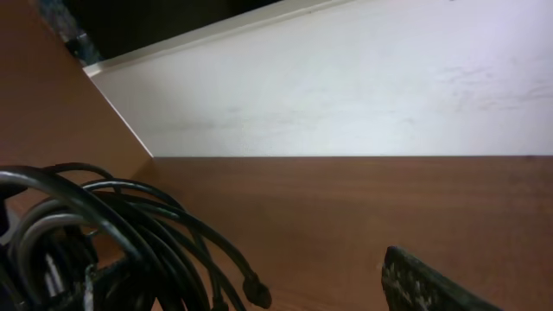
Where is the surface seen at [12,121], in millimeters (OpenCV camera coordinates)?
(-736, -95, 782)

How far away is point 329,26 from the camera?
548 millimetres

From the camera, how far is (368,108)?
62.8 cm

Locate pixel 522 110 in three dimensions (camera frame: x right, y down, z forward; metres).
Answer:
(0.454, -0.082, 0.508)

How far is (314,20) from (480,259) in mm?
509

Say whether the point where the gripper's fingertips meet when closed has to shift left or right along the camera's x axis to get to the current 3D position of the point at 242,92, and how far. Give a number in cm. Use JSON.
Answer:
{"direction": "left", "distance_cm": 8.4}

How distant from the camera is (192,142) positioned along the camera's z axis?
0.976 meters

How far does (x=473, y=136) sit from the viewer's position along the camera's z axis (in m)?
0.574

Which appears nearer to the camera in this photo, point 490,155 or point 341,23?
point 341,23

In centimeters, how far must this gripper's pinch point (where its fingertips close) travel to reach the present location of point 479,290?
46.3

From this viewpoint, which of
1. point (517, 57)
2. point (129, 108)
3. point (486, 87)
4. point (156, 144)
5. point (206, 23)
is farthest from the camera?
point (156, 144)

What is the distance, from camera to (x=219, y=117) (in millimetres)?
839

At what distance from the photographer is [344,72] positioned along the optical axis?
59.6cm

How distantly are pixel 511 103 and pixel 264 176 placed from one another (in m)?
0.563

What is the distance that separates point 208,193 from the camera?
82.6 centimetres

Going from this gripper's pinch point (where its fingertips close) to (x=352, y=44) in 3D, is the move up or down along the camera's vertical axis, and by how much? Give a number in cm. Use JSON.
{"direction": "up", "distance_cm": 25.4}

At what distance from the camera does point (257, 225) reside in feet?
2.164

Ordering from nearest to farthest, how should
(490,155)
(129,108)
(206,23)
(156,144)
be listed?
1. (490,155)
2. (206,23)
3. (129,108)
4. (156,144)

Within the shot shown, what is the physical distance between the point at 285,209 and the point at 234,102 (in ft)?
1.071

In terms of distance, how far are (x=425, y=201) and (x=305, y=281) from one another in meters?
0.283

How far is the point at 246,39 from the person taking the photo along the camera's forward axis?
63.8cm

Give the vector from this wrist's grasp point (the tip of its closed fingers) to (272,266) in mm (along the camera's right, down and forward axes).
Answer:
(-3, 187, 462)

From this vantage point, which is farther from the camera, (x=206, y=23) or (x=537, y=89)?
(x=206, y=23)

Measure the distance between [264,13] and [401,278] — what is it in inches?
24.37

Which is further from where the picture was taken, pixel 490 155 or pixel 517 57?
pixel 490 155

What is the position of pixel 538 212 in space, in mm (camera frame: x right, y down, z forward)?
(440, 96, 462)

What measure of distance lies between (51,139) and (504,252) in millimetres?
1144
